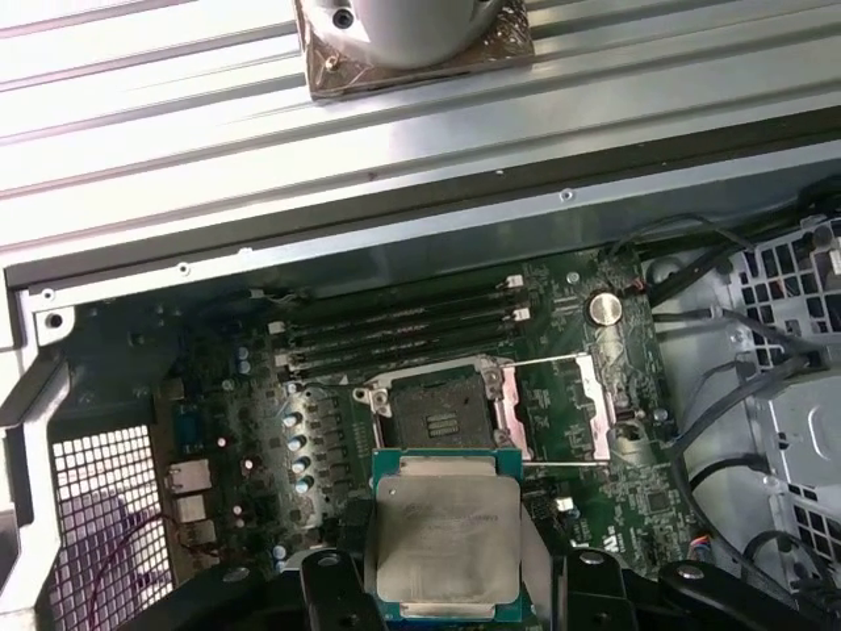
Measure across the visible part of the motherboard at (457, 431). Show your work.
Physical span ≈ 28.4 cm
Edge pixels: (200, 462), (670, 407)
Span in the image = √((670 − 200)² + (462 − 407)²) = 473 px
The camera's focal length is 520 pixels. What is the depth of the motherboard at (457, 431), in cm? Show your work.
Depth = focal length × physical span / span in the image = 520 × 28.4 / 473 = 31.2 cm
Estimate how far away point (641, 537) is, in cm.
31.7
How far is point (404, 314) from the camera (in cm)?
32.9
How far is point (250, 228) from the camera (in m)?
0.185
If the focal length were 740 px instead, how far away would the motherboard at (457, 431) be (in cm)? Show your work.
Depth = focal length × physical span / span in the image = 740 × 28.4 / 473 = 44.4 cm
